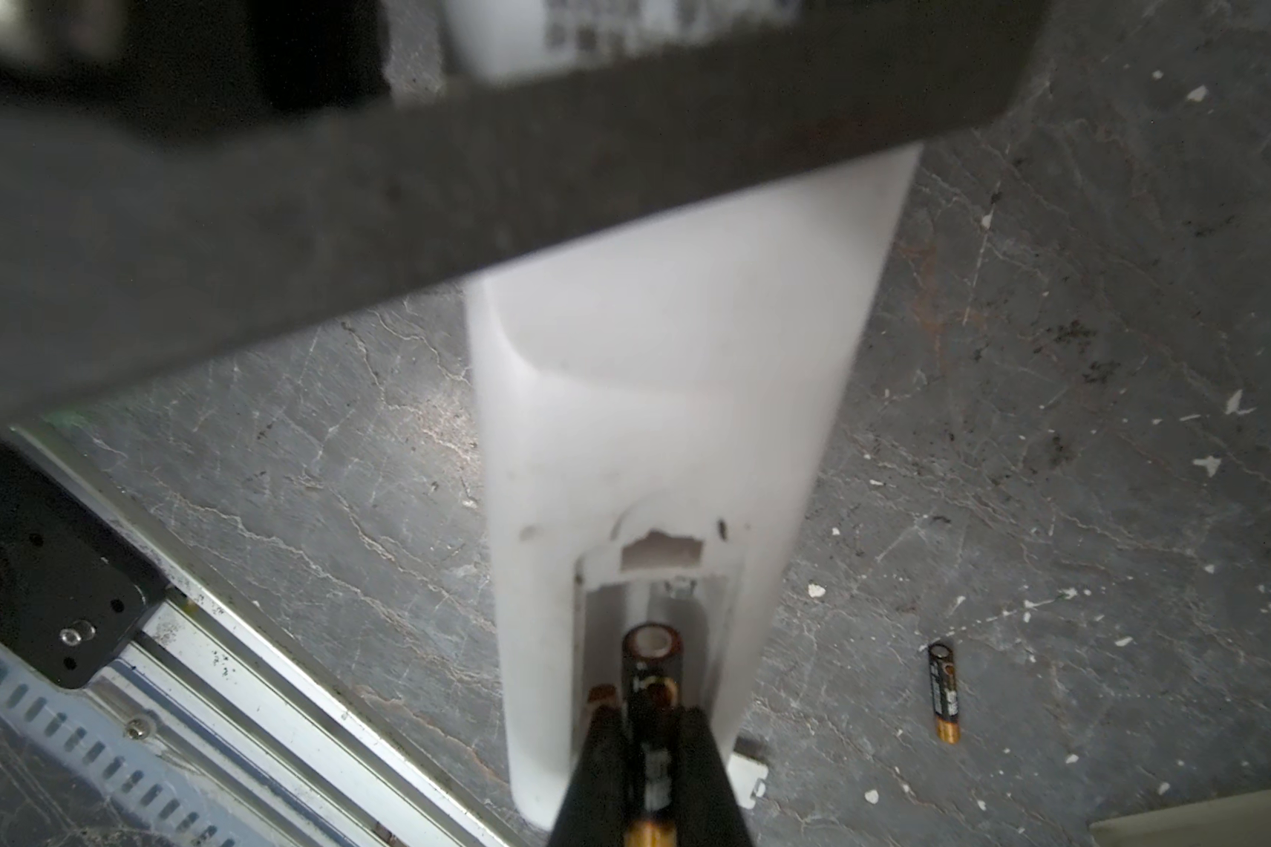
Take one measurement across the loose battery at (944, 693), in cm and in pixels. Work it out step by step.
True size: about 4.7 cm
Opposite edges: (939, 640), (949, 744)
Size in the image = sqrt((949 - 939)^2 + (744 - 640)^2) = 104 px
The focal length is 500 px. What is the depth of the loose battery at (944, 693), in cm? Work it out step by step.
Distance = focal length * true size / size in the image = 500 * 4.7 / 104 = 22.6 cm
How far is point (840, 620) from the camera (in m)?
0.228
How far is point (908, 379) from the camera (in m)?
0.202
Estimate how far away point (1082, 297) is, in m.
0.194
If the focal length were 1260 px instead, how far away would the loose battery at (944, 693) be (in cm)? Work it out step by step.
Distance = focal length * true size / size in the image = 1260 * 4.7 / 104 = 56.9 cm
